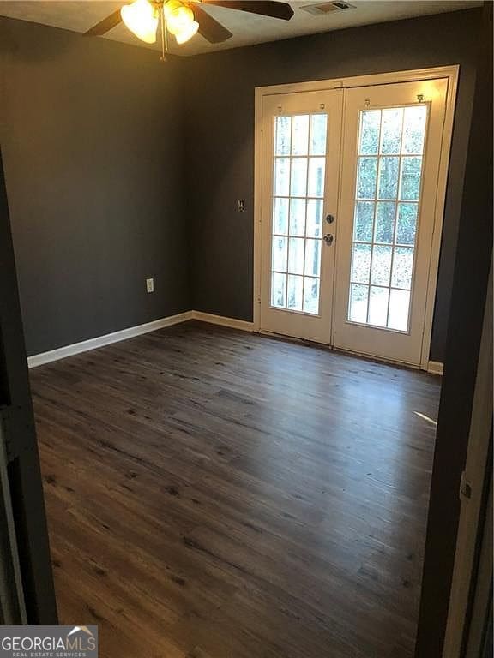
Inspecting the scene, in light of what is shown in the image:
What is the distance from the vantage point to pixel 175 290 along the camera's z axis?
5.33 metres

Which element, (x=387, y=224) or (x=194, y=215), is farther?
(x=194, y=215)

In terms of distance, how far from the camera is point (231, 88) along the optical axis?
4.66 metres

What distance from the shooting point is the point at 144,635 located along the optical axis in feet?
5.94

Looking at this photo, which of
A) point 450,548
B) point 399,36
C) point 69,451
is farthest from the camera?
point 399,36

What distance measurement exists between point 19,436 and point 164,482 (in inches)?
63.1

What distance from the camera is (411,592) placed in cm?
200

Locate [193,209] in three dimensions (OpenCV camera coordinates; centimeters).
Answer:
(-52, -117, 523)

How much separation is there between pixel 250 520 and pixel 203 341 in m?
2.58

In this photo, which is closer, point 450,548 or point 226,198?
point 450,548

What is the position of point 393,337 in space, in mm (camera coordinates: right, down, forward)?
(1160, 65, 4250)

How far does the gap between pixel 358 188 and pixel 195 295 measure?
2.06 metres

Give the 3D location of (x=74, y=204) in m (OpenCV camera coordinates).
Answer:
(-1.37, -0.99, 4.26)

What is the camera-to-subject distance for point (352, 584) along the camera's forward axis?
203 centimetres

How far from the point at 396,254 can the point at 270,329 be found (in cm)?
141

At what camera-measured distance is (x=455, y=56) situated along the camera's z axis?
11.6 feet

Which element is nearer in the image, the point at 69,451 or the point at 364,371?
the point at 69,451

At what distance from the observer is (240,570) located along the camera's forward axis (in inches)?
82.7

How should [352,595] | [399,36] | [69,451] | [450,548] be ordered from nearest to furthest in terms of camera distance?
[450,548], [352,595], [69,451], [399,36]

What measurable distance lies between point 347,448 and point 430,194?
77.6 inches

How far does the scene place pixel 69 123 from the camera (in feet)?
13.5

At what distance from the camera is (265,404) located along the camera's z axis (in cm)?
354

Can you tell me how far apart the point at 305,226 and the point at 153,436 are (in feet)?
7.52
